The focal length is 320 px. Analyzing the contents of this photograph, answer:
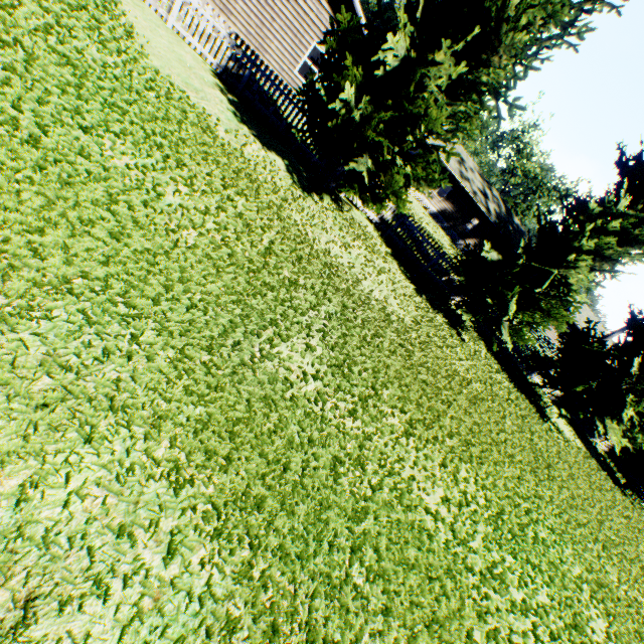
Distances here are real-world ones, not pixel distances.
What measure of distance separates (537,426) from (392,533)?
11.9m

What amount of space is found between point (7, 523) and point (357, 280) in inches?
295

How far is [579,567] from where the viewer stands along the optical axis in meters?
7.70

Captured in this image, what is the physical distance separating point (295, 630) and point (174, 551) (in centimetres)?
126

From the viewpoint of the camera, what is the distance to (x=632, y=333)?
13641 mm

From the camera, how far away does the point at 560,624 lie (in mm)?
5711

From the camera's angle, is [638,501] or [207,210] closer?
[207,210]

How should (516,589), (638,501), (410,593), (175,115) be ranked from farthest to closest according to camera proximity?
(638,501) > (175,115) > (516,589) > (410,593)

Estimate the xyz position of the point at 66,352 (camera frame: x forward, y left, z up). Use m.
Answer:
(2.72, 2.15, -0.26)

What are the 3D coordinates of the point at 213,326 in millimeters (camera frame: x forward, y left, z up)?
(3980, 1337, -56)

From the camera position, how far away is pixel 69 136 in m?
4.18

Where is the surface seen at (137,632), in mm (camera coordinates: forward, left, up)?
(2027, 1163, -1954)

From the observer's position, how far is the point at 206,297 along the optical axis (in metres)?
4.20

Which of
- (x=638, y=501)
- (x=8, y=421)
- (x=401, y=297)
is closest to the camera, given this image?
(x=8, y=421)

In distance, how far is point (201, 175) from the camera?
5941 millimetres

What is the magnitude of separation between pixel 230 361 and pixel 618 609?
1119 cm

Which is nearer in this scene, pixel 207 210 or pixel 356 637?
pixel 356 637

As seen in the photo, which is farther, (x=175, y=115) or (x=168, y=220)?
(x=175, y=115)

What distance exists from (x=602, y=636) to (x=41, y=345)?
1082cm

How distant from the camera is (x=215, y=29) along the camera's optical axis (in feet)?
32.1

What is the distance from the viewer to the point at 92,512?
2238 mm

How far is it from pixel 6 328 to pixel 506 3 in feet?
32.8

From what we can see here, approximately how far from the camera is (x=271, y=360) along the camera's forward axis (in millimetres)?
4398
